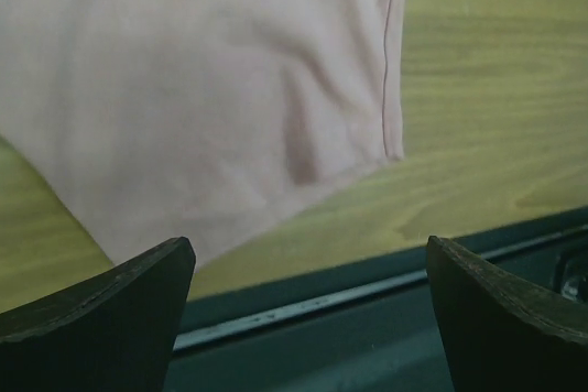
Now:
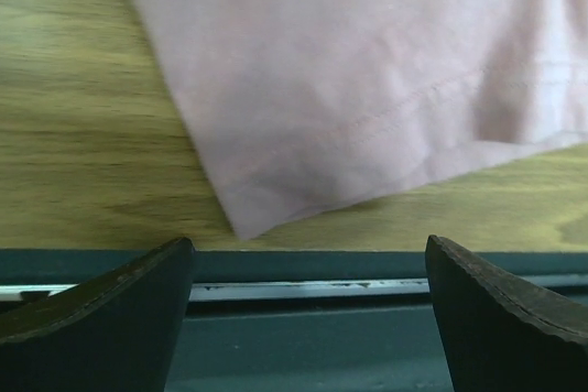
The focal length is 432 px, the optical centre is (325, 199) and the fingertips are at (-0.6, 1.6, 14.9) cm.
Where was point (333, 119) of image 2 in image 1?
[187, 197]
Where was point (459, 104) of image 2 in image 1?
[275, 165]
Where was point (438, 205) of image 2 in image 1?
[293, 236]
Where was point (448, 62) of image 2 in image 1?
[255, 142]
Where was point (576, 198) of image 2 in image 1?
[400, 206]
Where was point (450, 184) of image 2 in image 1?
[295, 219]
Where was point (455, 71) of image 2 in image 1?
[262, 146]
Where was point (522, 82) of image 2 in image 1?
[309, 141]
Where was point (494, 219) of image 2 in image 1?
[343, 236]
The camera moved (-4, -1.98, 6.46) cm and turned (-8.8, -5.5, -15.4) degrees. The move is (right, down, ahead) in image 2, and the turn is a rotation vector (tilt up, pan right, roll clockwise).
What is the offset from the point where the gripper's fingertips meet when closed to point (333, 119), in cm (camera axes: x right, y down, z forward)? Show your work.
Match in image 1: (187, 197)
Lens distortion: small
Without the rotation = (187, 197) rotated by (8.8, 5.5, 15.4) degrees = (243, 101)
Shift in x = 243 − 333 = -90 px
Pixels from centre = 243 − 325 = -82 px
Depth = (focal length × move right − pixels from centre × move ahead) ÷ shift = (432 × (-4) − (-82) × 6.46) ÷ (-90) = (-1728 − (-529.72)) ÷ (-90) = -1198.28 ÷ (-90) = 13.3 cm
Right of the camera = (x − centre x) × depth ÷ focal length = (333 − 325) × 13.3 ÷ 432 = 0.2 cm
Down from the camera = (y − centre y) × depth ÷ focal length = (119 − 199) × 13.3 ÷ 432 = -2.5 cm
Offset = (right, down, depth) − fingertips = (0.2, -2.5, 13.3) − (-0.6, 1.6, 14.9) = (0.8, -4.1, -1.6) cm
Between the fingers? no
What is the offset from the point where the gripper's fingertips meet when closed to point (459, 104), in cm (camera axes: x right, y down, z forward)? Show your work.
Match in image 1: (275, 165)
Lens distortion: small
Without the rotation = (275, 165) rotated by (8.8, 5.5, 15.4) degrees = (336, 91)
Shift in x = 336 − 459 = -123 px
Pixels from centre = 336 − 325 = 11 px
Depth = (focal length × move right − pixels from centre × move ahead) ÷ shift = (432 × (-4) − 11 × 6.46) ÷ (-123) = (-1728 − 71.06) ÷ (-123) = -1799.06 ÷ (-123) = 14.6 cm
Right of the camera = (x − centre x) × depth ÷ focal length = (459 − 325) × 14.6 ÷ 432 = 4.5 cm
Down from the camera = (y − centre y) × depth ÷ focal length = (104 − 199) × 14.6 ÷ 432 = -3.2 cm
Offset = (right, down, depth) − fingertips = (4.5, -3.2, 14.6) − (-0.6, 1.6, 14.9) = (5.1, -4.8, -0.3) cm
Between the fingers? no
